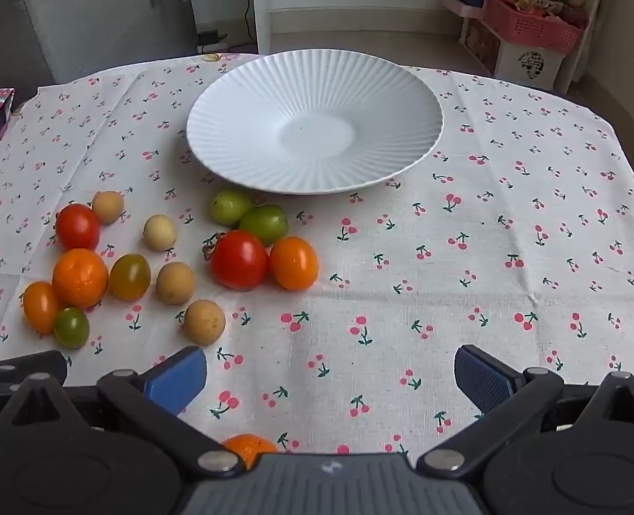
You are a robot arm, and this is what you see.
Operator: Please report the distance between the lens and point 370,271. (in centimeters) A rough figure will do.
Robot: 25
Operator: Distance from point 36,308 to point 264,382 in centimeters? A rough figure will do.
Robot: 17
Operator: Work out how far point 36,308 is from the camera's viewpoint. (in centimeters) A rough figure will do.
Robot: 21
